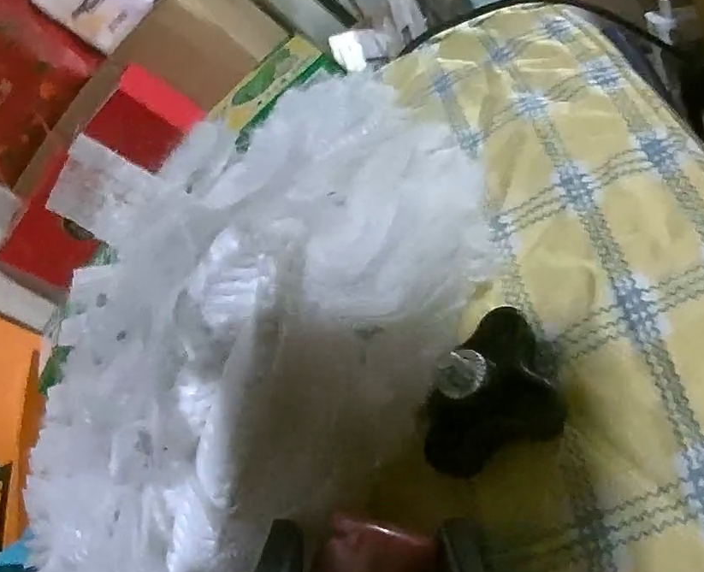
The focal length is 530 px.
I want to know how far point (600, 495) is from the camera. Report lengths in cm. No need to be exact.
11
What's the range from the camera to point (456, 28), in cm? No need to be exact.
24
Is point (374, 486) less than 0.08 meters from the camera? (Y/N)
N
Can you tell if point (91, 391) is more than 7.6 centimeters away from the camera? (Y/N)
Y
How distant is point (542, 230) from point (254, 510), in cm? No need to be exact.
11
